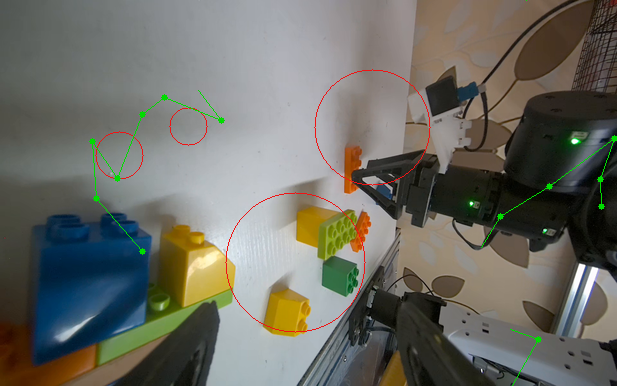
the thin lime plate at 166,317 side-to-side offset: 3 inches left
